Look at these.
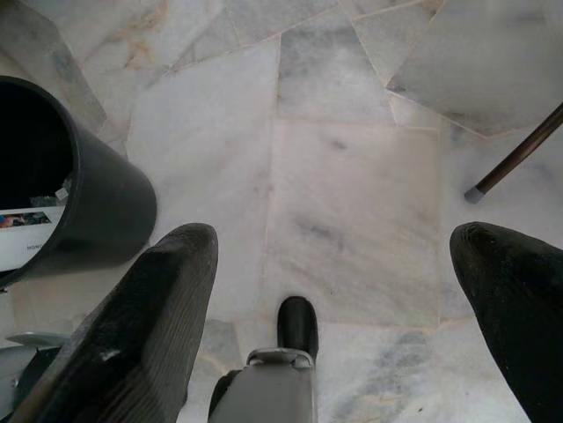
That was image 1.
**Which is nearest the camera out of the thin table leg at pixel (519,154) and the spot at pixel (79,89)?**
thin table leg at pixel (519,154)

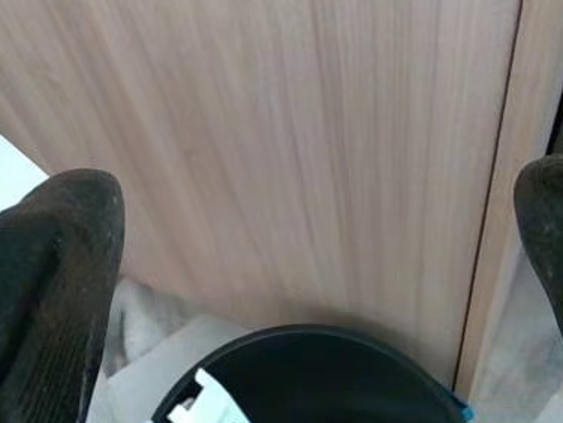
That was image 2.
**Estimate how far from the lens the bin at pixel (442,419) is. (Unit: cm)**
49.2

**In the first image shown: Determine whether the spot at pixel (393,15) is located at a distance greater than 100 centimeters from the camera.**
No.

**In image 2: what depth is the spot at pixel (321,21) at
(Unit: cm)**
32.7

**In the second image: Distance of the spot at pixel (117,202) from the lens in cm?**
9.4

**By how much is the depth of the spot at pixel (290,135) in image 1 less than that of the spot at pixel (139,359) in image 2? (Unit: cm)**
18.7

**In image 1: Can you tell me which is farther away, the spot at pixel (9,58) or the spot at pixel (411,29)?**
spot at pixel (9,58)

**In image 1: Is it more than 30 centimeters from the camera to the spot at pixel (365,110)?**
Yes.

